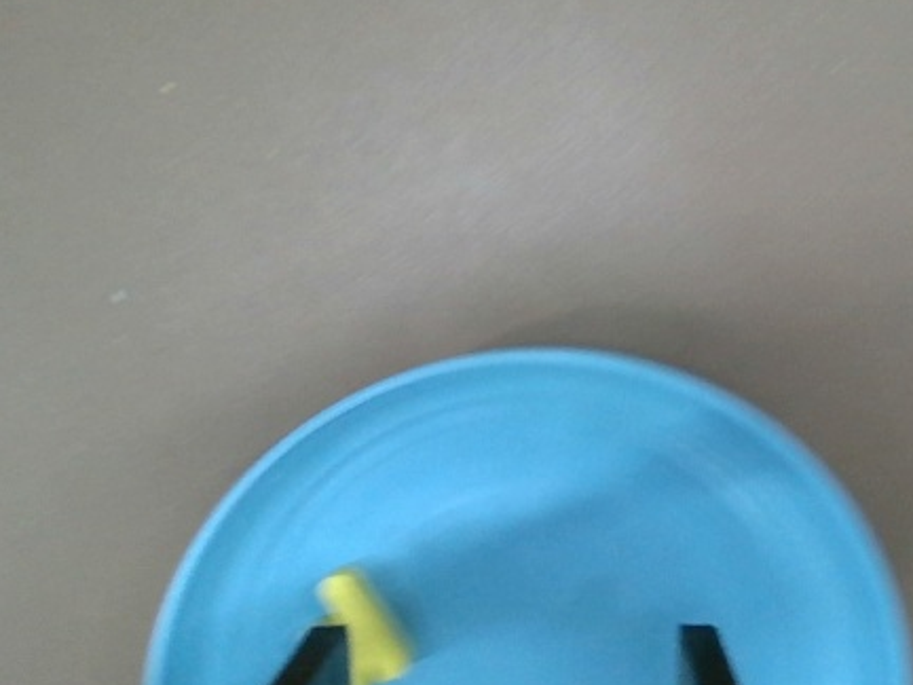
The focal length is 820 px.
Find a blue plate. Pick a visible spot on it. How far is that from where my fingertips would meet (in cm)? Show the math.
Where the fingertips would meet: at (513, 661), depth ≈ 16.4 cm
Blue plate: at (546, 510), depth ≈ 22.7 cm
Forward = object depth − fingertip depth = 22.7 − 16.4 = 6.3 cm
Right of the fingertips ≈ 0.5 cm
Down from the fingertips ≈ -1.8 cm
Total distance = √(forward² + right² + down²) = √(6.3² + 0.5² + (-1.8)²) = 6.6 cm
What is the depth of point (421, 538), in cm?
22.6
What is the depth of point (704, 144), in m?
0.227
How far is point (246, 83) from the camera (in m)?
0.218
